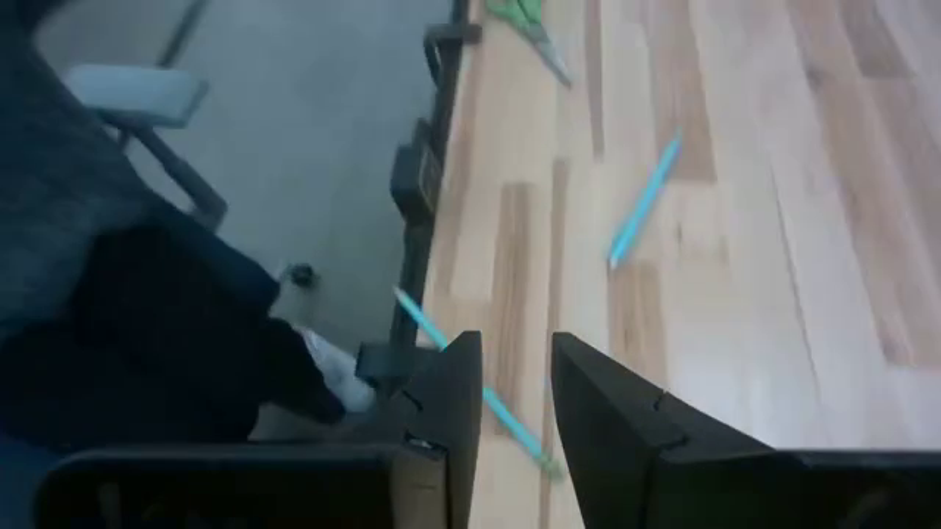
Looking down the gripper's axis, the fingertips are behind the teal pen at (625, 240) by 0.26m.
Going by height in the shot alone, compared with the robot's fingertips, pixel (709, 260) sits higher.
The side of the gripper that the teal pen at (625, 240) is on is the right.
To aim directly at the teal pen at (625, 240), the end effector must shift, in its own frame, down.
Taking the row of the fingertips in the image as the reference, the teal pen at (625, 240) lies above it.
